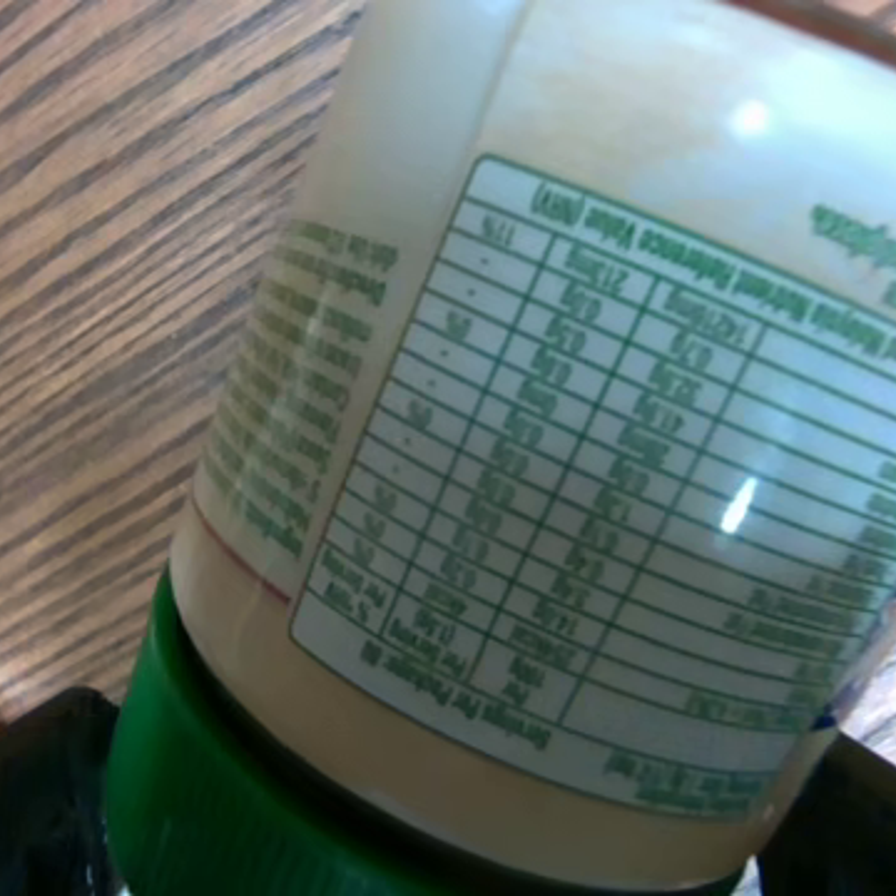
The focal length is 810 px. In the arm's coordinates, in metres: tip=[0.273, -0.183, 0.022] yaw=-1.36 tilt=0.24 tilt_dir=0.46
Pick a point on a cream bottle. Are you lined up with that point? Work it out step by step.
Cream bottle: at (625, 474)
Where the gripper would land: (434, 625)
Error right in the picture ≈ 0.016 m
Error up in the picture ≈ 0.040 m
Picture right, in the arm's axes = (cos(yaw), sin(yaw)) = (cos(-1.36), sin(-1.36)) = (0.209, -0.978)
Picture up, in the arm's axes = (-sin(yaw), cos(yaw)) = (0.978, 0.209)
Move = error right × picture right + error up × picture up = 0.016 × (0.209, -0.978) + 0.040 × (0.978, 0.209) = (0.042, -0.007) m
Target = tip + move = (0.273, -0.183) + (0.042, -0.007) = (0.315, -0.190) m
Distance to move = √(0.042² + (-0.007)²) = 0.043 m
Lined up (within 0.02 m)? 0.043 ≥ 0.02, so no
